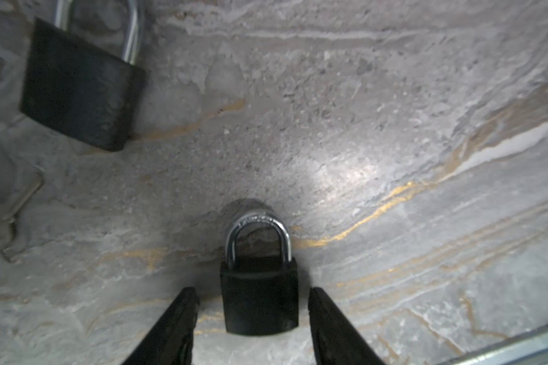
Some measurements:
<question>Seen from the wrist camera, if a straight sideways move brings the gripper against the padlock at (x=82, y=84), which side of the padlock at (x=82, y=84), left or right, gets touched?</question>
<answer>right</answer>
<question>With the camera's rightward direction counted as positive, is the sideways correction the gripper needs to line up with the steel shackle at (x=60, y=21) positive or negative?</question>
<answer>negative</answer>
